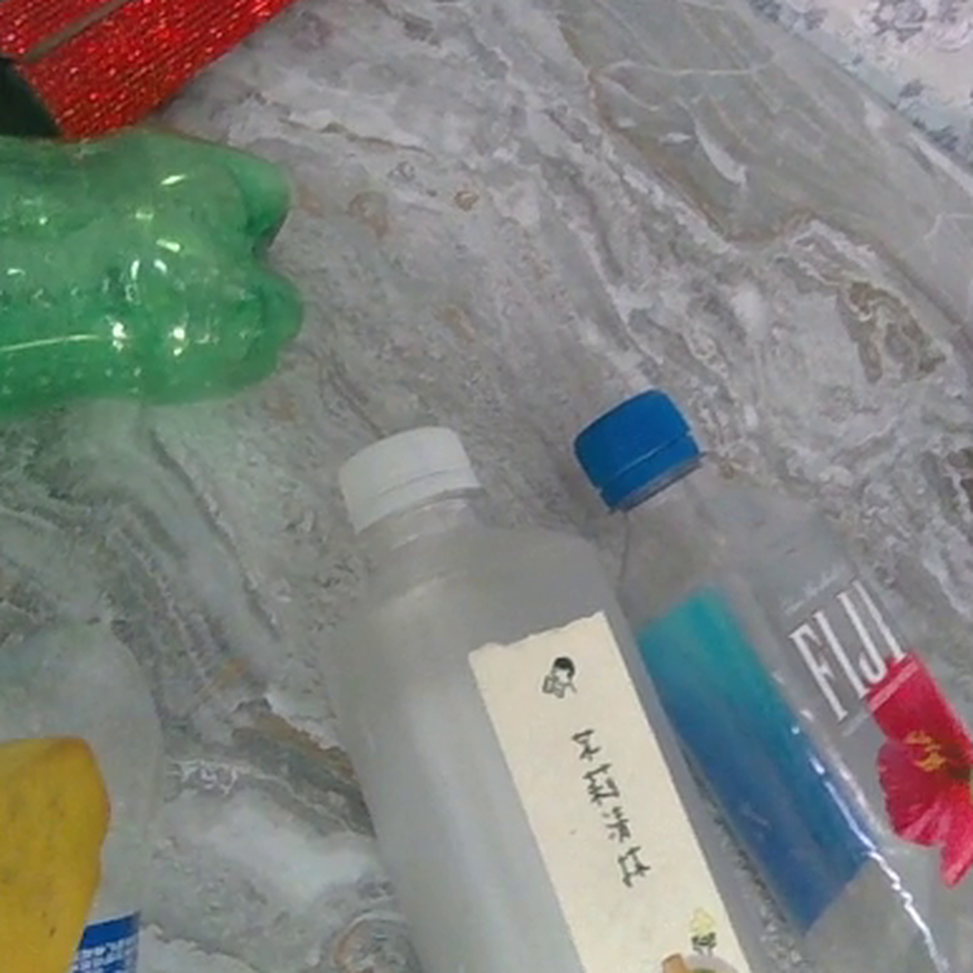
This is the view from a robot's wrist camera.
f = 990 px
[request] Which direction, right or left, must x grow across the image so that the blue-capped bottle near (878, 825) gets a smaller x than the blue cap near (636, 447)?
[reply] Left
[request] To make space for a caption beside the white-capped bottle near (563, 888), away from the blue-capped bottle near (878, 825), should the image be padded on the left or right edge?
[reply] Left
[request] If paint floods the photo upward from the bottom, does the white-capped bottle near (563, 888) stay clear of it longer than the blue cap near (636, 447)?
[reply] No
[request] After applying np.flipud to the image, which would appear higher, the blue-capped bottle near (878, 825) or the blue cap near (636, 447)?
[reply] The blue-capped bottle
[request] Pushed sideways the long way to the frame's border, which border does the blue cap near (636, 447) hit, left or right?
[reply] Left
